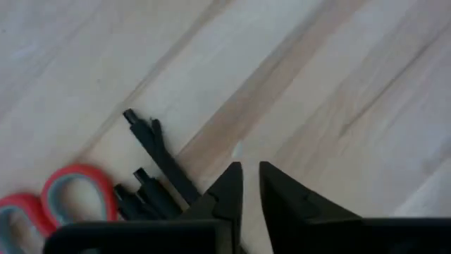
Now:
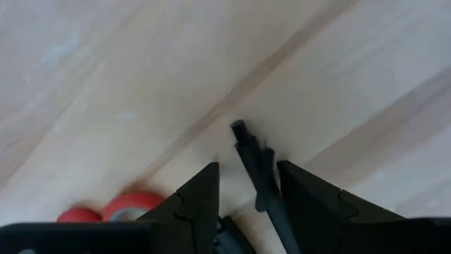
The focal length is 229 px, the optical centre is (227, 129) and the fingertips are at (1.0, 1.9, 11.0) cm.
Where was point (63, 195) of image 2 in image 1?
[6, 181]
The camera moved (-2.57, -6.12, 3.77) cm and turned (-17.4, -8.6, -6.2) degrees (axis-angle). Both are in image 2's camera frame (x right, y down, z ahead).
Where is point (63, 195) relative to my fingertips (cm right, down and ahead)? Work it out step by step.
Match in image 1: (6, 181)
Lens distortion: small
Without the rotation = (6, 181) rotated by (17.4, 8.6, 6.2) degrees = (65, 89)
Parallax in y = 89 - 195 = -106 px
Pixels from centre = 89 - 129 = -40 px
Depth = (focal length * move down - pixels from centre * move ahead) / parallax = (229 * (-6.12) - (-40) * 3.77) / (-106) = (-1401.48 - (-150.8)) / (-106) = -1250.68 / (-106) = 11.8 cm
Right of the camera ~ -8.6 cm
Down from the camera ~ 3.5 cm
From the fingertips = (right, down, depth) - fingertips = (-8.6, 3.5, 11.8) - (1.0, 1.9, 11.0) = (-9.6, 1.6, 0.8) cm
If I closed now, would that point be between the fingertips? no
